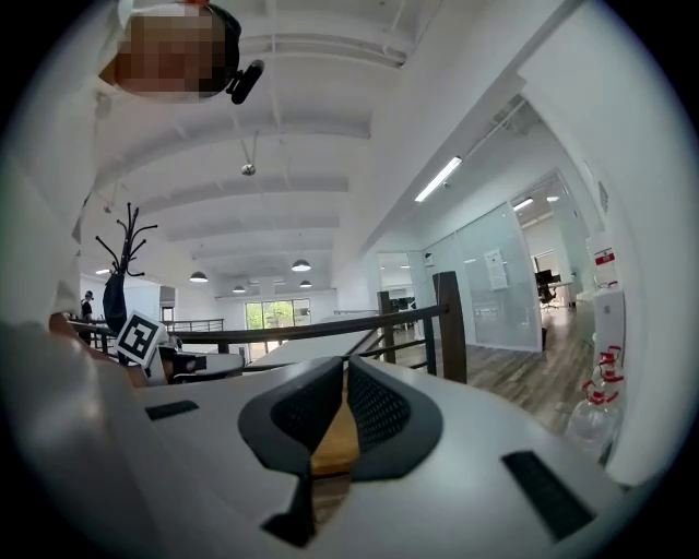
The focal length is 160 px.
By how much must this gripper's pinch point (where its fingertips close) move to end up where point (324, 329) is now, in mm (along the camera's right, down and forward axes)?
(-147, 260, 890)

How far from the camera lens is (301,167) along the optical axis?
9.066 ft

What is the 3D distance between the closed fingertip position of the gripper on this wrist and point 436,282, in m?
1.455

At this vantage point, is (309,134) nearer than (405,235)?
Yes

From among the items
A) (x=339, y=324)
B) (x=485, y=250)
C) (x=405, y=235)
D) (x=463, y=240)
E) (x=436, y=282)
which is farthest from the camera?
(x=405, y=235)

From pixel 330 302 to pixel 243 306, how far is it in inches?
136.08

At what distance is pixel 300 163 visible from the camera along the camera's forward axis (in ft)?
8.717

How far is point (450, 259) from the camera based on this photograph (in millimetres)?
3333

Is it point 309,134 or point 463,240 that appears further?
point 463,240

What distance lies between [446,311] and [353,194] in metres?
2.895

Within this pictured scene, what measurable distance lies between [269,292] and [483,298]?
649.5 centimetres

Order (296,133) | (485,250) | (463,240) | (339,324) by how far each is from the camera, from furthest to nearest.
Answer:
(463,240), (485,250), (296,133), (339,324)

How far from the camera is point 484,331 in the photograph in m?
2.623

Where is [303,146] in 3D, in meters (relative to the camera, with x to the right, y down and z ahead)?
(-0.789, -2.247, 2.304)

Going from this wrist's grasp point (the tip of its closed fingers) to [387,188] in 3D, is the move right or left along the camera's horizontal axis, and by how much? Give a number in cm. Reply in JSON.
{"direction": "right", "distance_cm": 47.4}

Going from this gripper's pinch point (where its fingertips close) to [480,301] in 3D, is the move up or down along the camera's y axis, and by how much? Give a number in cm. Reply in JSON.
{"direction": "down", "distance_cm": 39.3}

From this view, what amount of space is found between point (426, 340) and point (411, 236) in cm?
362.8

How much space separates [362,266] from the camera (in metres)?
3.955

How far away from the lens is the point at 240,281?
588.3cm

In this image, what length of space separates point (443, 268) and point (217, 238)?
6.432 m

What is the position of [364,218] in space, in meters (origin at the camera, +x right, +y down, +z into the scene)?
(0.254, -1.043, 2.750)

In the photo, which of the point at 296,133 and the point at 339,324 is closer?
the point at 339,324

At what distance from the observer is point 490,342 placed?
246.6cm

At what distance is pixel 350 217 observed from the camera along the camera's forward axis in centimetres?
357.6

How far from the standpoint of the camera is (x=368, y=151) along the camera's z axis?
87.55 inches

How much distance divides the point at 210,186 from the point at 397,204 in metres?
3.735

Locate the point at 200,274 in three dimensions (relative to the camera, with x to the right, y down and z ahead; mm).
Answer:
(-4112, -124, 3635)
